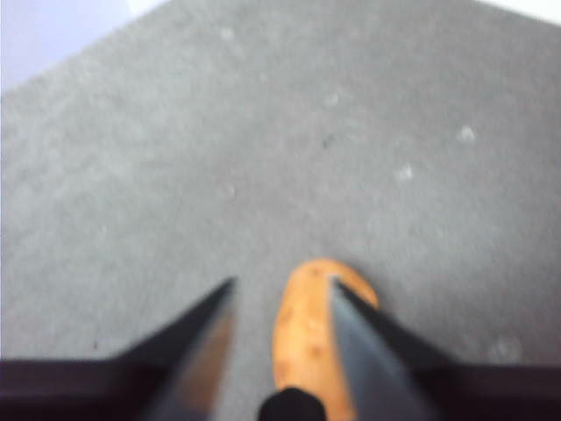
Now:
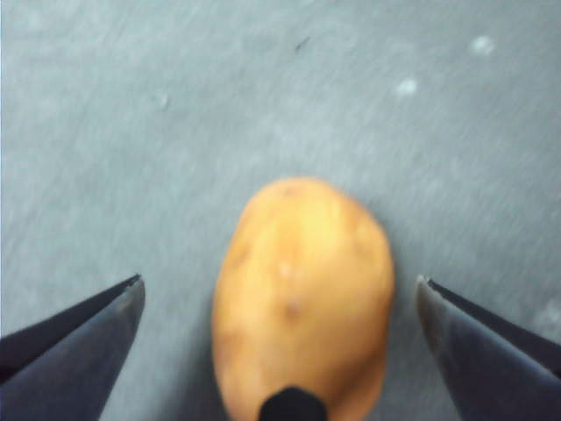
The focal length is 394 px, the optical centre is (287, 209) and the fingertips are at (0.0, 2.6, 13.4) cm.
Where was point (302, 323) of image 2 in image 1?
[322, 356]
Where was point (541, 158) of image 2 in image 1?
[504, 229]
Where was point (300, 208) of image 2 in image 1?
[322, 284]
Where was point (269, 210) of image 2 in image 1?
[303, 285]
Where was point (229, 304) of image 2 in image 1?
[281, 344]
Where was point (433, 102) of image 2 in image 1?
[425, 185]
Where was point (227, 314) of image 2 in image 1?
[280, 350]
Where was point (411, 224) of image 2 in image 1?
[405, 281]
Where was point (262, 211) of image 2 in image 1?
[299, 285]
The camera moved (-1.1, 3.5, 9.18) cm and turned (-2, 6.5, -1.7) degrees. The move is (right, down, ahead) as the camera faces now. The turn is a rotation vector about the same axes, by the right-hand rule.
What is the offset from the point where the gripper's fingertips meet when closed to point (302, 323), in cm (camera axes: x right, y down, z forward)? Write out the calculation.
In image 1: (322, 356)
Lens distortion: small
With the camera's turn undone = (322, 356) rotated by (2, -6.5, 1.7) degrees = (273, 340)
Disparity in x = 273 − 302 = -29 px
Pixels from centre = 273 − 287 = -14 px
Depth = (focal length × move right − pixels from centre × move ahead) ÷ disparity = (394 × (-1.1) − (-14) × 9.18) ÷ (-29) = (-433.4 − (-128.52)) ÷ (-29) = -304.88 ÷ (-29) = 10.5 cm
Right of the camera = (x − centre x) × depth ÷ focal length = (302 − 287) × 10.5 ÷ 394 = 0.4 cm
Down from the camera = (y − centre y) × depth ÷ focal length = (323 − 209) × 10.5 ÷ 394 = 3.0 cm
Offset = (right, down, depth) − fingertips = (0.4, 3.0, 10.5) − (0.0, 2.6, 13.4) = (0.4, 0.4, -2.9) cm
Would closing now pinch that exact spot? maybe
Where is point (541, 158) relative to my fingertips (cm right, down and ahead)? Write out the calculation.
In image 1: (504, 229)
Lens distortion: small
With the camera's turn undone = (504, 229) rotated by (2, -6.5, 1.7) degrees = (448, 220)
Disparity in x = 448 − 541 = -93 px
Pixels from centre = 448 − 287 = 161 px
Depth = (focal length × move right − pixels from centre × move ahead) ÷ disparity = (394 × (-1.1) − 161 × 9.18) ÷ (-93) = (-433.4 − 1477.98) ÷ (-93) = -1911.38 ÷ (-93) = 20.6 cm
Right of the camera = (x − centre x) × depth ÷ focal length = (541 − 287) × 20.6 ÷ 394 = 13.3 cm
Down from the camera = (y − centre y) × depth ÷ focal length = (158 − 209) × 20.6 ÷ 394 = -2.7 cm
Offset = (right, down, depth) − fingertips = (13.3, -2.7, 20.6) − (0.0, 2.6, 13.4) = (13.3, -5.3, 7.2) cm
Would closing now pinch that exact spot? no
